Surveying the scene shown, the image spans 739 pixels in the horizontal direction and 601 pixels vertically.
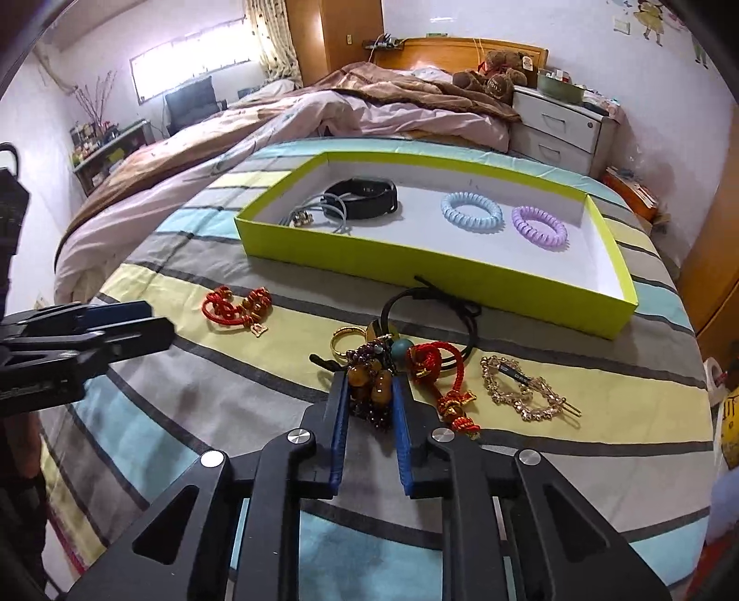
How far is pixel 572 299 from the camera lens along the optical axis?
127 mm

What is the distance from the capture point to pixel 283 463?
65 mm

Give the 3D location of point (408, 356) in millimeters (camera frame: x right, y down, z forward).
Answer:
(19, 21, 131)

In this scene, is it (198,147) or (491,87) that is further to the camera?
(491,87)

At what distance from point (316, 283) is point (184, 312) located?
0.10 meters

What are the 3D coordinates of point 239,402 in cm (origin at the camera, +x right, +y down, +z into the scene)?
(-6.7, 4.9, 13.4)

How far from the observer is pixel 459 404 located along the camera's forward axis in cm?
12.0

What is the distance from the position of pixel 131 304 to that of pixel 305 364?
0.440ft

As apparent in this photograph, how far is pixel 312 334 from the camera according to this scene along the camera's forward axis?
16.0 cm

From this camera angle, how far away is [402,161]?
0.26m

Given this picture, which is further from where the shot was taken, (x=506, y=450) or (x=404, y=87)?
(x=404, y=87)

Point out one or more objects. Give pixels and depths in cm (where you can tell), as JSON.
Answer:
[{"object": "blue coil ring", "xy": [471, 213]}, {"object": "bed", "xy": [324, 107], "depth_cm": 59.8}, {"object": "red knot bracelet", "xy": [236, 308]}, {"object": "black band", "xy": [365, 197]}, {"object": "white nightstand", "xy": [559, 127], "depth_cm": 73.2}, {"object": "black hair tie", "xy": [430, 301]}]

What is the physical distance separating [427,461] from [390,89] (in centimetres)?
113.4

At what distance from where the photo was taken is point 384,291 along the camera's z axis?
6.89 inches

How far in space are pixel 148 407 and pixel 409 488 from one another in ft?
0.53

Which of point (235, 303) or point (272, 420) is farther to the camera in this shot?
point (235, 303)

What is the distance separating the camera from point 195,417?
5.03 inches

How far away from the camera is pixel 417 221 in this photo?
0.22m
